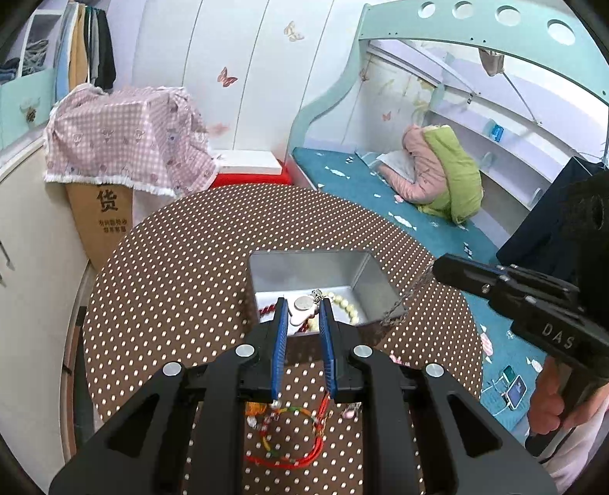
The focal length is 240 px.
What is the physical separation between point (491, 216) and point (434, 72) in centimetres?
125.0

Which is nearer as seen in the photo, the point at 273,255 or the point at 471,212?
the point at 273,255

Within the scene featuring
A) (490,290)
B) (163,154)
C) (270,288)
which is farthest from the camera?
(163,154)

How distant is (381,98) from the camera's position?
148.5 centimetres

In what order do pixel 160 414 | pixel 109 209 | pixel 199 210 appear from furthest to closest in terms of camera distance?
pixel 109 209 > pixel 199 210 > pixel 160 414

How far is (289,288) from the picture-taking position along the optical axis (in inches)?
11.03

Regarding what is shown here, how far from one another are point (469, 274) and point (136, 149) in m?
0.920

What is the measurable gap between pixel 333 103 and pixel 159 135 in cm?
116.7

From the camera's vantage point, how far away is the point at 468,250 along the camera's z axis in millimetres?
1103

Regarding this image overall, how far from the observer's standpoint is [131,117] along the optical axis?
55.4 centimetres

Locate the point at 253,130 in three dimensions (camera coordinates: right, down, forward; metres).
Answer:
(-0.336, -0.781, 1.423)

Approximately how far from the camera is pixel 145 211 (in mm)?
788

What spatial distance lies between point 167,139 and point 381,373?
1.197m

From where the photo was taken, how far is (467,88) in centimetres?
122.7

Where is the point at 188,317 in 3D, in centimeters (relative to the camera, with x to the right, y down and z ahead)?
(-12.4, 7.5, 22.6)

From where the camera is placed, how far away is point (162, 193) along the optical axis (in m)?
0.713

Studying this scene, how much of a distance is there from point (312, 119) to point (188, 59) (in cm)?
93.3

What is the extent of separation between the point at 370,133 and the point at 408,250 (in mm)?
1576

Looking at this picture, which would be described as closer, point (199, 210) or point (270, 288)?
point (270, 288)

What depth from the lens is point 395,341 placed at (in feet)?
0.861

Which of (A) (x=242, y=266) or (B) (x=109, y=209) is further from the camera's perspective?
(B) (x=109, y=209)

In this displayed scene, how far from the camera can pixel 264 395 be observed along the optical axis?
65 millimetres

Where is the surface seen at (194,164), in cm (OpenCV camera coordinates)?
(-59.2, -44.3, 112.8)
